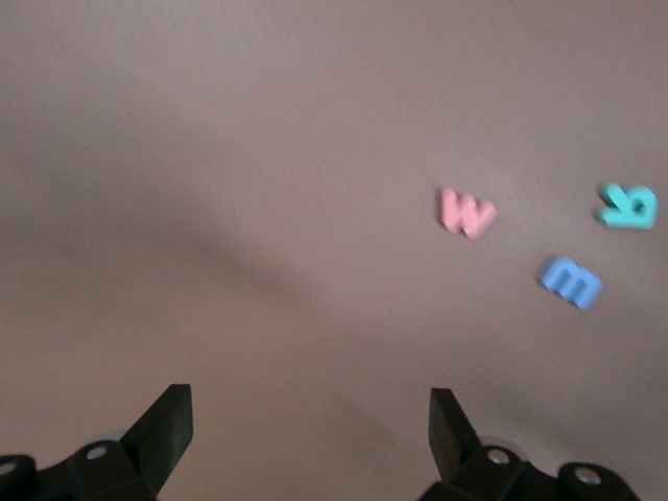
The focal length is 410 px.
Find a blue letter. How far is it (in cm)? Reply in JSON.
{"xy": [574, 282], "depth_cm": 27.8}
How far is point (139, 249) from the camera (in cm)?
27.2
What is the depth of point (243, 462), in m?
0.305
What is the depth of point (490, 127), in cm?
26.4
